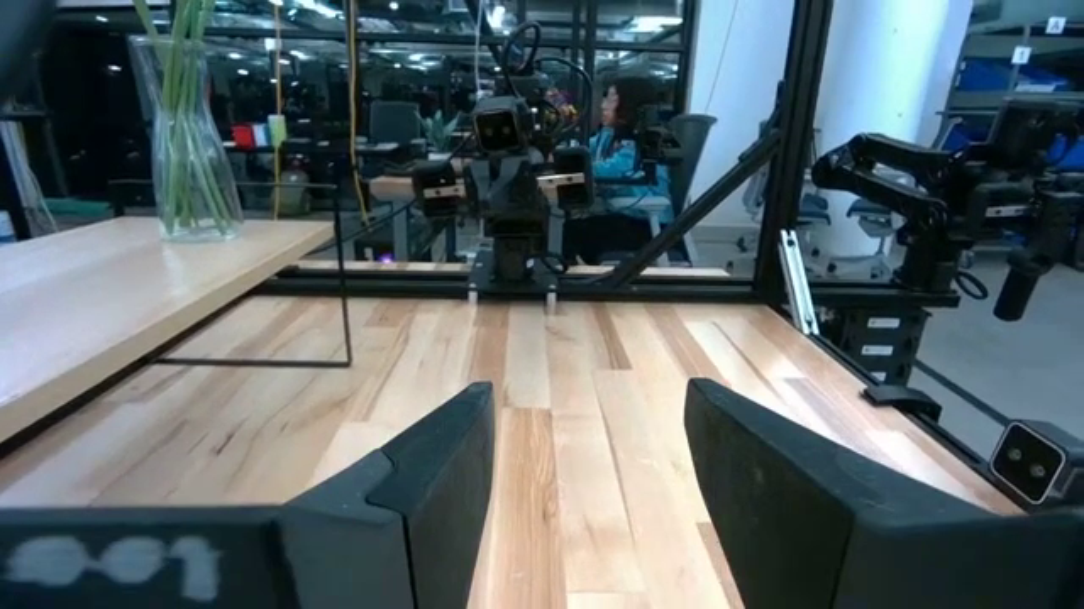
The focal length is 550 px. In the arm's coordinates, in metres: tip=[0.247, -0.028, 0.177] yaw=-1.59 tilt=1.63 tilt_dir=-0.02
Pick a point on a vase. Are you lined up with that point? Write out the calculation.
Vase: at (197, 202)
Going straight down, the gripper lands: below the picture
Gap right in the picture ≈ -0.283 m
Gap up in the picture ≈ 0.331 m
Picture right, in the arm's axes = (cos(yaw), sin(yaw)) = (cos(-1.59), sin(-1.59)) = (-0.019, -1.000)
Picture up, in the arm's axes = (-sin(yaw), cos(yaw)) = (1.000, -0.019)
Move = gap right × picture right + gap up × picture up = -0.283 × (-0.019, -1.000) + 0.331 × (1.000, -0.019) = (0.336, 0.277) m
New position = tip + move = (0.247, -0.028) + (0.336, 0.277) = (0.583, 0.249) m
Length of the move = √(0.336² + 0.277²) = 0.435 m
Lined up (within 0.02 m)? 0.435 ≥ 0.02, so no
